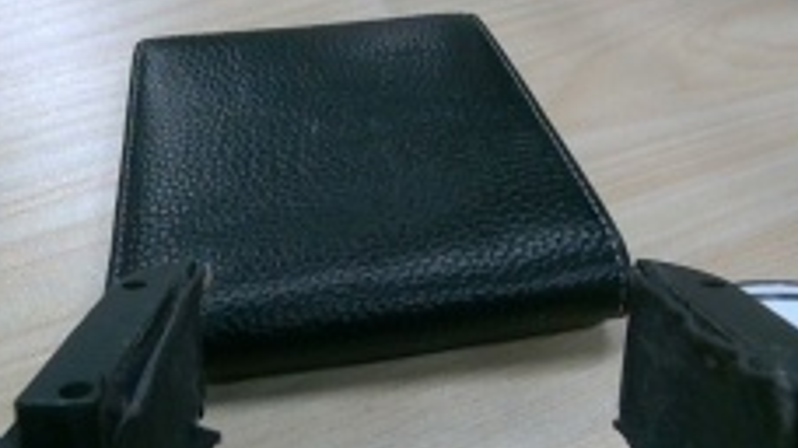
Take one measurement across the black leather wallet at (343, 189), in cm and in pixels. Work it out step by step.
True span ~ 9.6 cm
Endpoints: (116, 219), (570, 160)
Span in pixels = sqrt((570 - 116)**2 + (219 - 160)**2) = 458 px
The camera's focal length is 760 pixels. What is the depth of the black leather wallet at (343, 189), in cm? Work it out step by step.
Distance = focal length * true span / span in pixels = 760 * 9.6 / 458 = 15.9 cm
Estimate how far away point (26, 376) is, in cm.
13.7
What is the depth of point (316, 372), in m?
0.139
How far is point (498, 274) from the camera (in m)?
0.141
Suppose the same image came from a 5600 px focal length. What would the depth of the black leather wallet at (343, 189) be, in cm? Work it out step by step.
Distance = focal length * true span / span in pixels = 5600 * 9.6 / 458 = 117.4 cm
